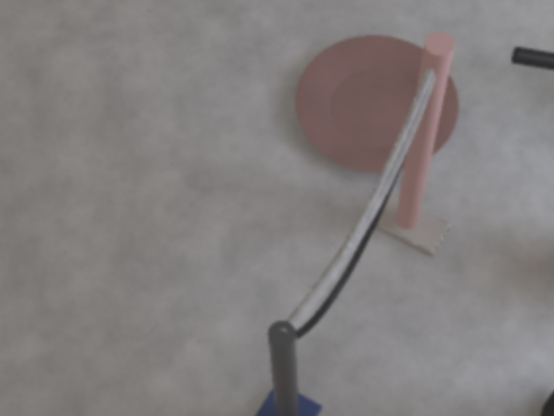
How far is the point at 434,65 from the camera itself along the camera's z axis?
38.00 inches

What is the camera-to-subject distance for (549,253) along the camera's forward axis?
1.252m

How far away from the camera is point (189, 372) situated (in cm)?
119.0

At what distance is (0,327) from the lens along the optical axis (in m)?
1.225

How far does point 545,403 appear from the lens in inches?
44.76

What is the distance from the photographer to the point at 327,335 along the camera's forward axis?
47.53 inches

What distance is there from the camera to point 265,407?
1150 mm
